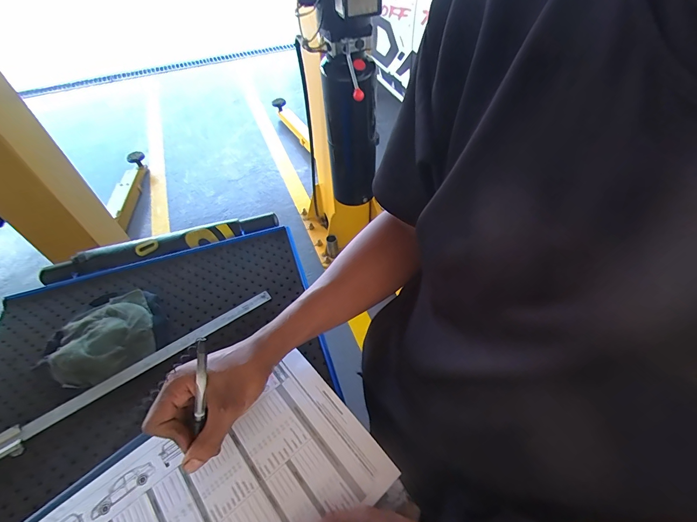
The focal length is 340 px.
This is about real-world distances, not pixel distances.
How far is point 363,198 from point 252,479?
106.5cm

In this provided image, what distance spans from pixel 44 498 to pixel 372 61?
1.170 m

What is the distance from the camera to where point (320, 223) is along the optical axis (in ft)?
6.137

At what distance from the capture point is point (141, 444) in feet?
1.221

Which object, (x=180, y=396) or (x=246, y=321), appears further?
(x=246, y=321)

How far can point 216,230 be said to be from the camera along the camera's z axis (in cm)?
65.1

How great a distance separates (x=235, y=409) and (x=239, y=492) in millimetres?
90

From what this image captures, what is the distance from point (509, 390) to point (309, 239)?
1.656m

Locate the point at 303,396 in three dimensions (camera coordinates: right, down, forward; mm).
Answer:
(-55, 164, 408)

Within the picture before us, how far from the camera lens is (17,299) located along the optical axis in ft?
1.788

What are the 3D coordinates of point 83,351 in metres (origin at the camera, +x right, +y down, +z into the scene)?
(-0.357, 0.122, 0.453)

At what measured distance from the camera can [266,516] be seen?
13.05 inches

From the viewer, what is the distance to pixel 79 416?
416mm

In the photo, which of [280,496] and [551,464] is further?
[280,496]

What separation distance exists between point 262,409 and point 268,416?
1.2cm

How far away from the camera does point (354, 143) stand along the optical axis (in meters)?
1.151

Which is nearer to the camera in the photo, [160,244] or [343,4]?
[160,244]

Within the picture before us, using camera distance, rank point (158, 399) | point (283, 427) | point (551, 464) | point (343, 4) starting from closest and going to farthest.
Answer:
point (551, 464) → point (158, 399) → point (283, 427) → point (343, 4)

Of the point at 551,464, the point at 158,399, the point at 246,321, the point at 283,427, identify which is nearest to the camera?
the point at 551,464

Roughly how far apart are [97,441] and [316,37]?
1.028 metres

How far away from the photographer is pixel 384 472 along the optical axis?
1.160 feet

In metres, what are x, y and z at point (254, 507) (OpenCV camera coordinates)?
(-0.094, 0.248, 0.337)

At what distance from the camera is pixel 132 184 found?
7.527 ft
